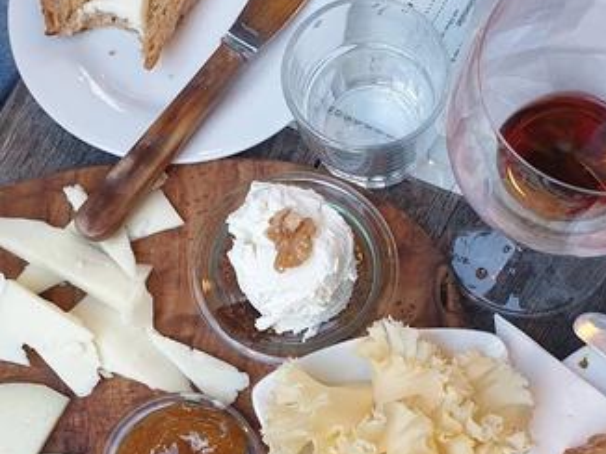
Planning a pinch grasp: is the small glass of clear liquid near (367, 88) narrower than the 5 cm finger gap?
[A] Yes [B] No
B
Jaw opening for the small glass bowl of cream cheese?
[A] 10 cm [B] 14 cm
A
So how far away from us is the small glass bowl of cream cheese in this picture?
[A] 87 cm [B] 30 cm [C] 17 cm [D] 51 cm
A
